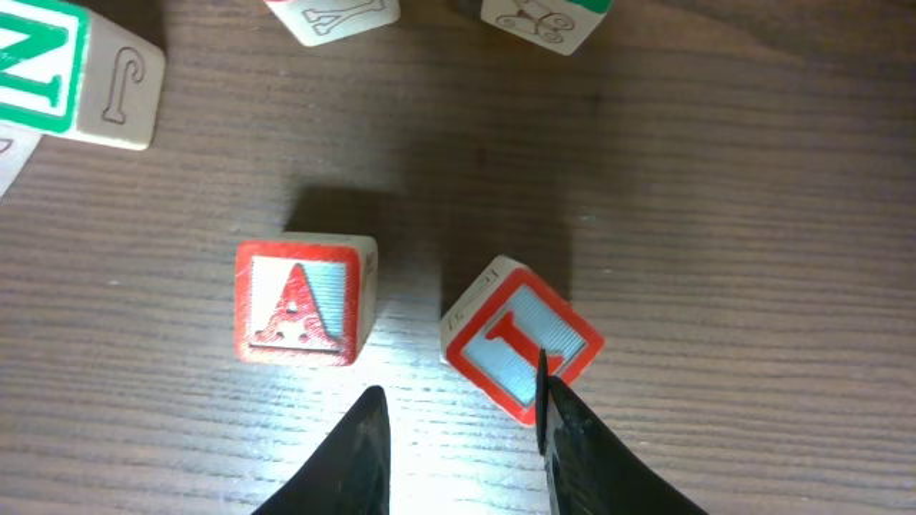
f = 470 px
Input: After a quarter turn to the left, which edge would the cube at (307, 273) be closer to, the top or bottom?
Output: bottom
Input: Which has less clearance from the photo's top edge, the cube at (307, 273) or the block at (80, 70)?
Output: the block
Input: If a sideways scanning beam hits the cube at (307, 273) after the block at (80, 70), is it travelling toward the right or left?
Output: right
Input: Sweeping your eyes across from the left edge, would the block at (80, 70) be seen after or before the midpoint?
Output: before
